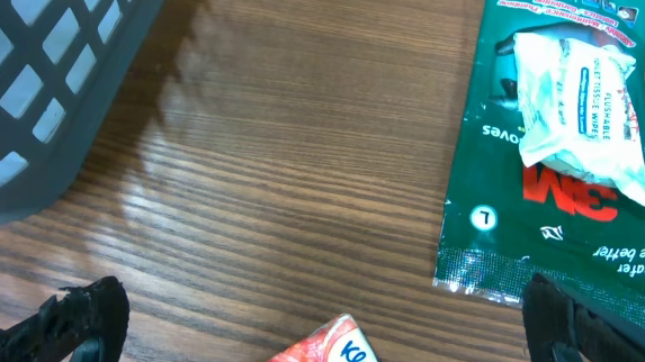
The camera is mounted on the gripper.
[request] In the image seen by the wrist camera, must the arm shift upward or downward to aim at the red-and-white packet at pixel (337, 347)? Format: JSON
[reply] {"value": "down"}
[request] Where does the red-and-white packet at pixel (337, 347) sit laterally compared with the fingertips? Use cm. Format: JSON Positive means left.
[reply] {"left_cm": -0.2}
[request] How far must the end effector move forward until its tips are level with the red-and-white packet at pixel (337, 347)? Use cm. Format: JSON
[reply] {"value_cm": 4.6}
